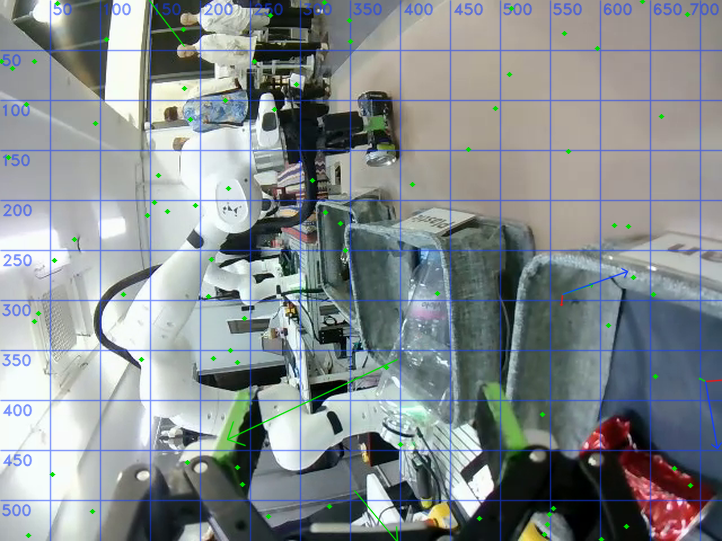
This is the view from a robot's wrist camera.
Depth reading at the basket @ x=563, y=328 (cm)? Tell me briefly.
Somewhere near 31.8 centimetres.
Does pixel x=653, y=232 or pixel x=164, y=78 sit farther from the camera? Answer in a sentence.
That's pixel x=164, y=78.
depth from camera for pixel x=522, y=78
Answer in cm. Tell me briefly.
36.6 centimetres from the camera.
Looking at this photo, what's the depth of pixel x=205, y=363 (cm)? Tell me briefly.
Close to 530.9 centimetres.
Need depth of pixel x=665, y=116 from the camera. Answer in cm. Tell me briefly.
Looks like 22.4 centimetres.
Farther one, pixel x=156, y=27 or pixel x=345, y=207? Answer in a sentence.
Pixel x=156, y=27 is further away.
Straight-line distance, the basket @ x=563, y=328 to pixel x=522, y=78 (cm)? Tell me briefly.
25.5 centimetres or so.
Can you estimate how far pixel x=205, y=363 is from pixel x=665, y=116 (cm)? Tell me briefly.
Close to 576.6 centimetres.
